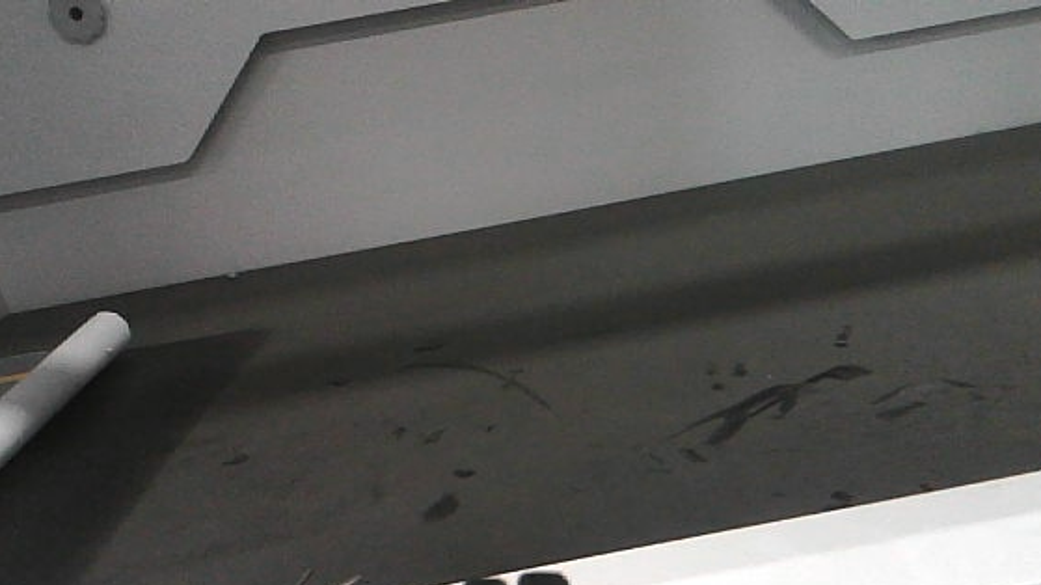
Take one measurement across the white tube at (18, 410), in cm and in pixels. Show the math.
True span ≈ 3.1 cm
Endpoints: (4, 396), (36, 429)
Apparent span = sqrt((36 - 4)^2 + (429 - 396)^2) = 46 px
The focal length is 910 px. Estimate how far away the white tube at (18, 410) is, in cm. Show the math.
Depth = focal length * true span / apparent span = 910 * 3.1 / 46 = 61.3 cm
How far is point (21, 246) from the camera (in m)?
1.032
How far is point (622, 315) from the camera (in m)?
0.705
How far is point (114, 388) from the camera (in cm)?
75.0
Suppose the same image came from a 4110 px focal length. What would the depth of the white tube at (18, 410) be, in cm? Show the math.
Depth = focal length * true span / apparent span = 4110 * 3.1 / 46 = 277.0 cm
